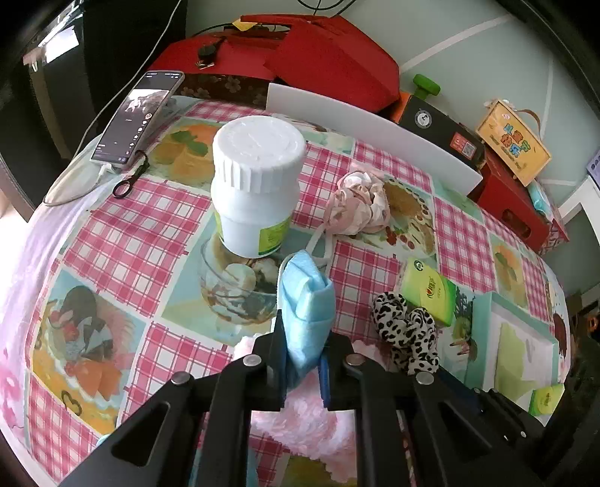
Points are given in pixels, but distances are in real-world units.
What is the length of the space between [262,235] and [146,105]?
0.258 meters

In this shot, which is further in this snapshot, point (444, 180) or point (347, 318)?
point (444, 180)

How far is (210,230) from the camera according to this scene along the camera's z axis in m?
0.190

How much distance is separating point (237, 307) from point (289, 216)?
0.256ft

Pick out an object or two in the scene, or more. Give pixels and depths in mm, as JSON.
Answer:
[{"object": "tabletop", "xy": [150, 232], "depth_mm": 174}, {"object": "pale pink scrunchie", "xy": [357, 204], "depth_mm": 190}, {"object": "white board", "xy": [375, 124], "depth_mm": 301}, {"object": "pink fluffy cloth", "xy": [308, 415], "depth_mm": 106}, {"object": "folded blue face mask", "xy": [305, 310], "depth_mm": 80}, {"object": "white bottle", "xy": [258, 187], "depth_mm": 109}]

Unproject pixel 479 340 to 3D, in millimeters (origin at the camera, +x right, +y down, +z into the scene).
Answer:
(183, 84, 169)

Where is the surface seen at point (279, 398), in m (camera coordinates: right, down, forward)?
(-0.006, 0.046, 0.065)

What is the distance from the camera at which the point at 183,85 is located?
39.8cm

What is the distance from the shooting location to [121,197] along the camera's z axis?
18.0cm

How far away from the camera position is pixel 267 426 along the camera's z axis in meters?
0.104

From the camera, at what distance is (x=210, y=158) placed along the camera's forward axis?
225mm

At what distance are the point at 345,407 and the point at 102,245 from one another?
0.735ft

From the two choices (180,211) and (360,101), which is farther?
(360,101)

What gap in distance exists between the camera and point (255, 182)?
0.348ft

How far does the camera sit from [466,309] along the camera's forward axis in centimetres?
20.5

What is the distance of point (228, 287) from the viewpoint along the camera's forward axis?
0.565 ft

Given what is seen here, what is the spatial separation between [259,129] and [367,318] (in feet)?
0.527

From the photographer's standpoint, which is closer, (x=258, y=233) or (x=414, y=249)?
(x=258, y=233)
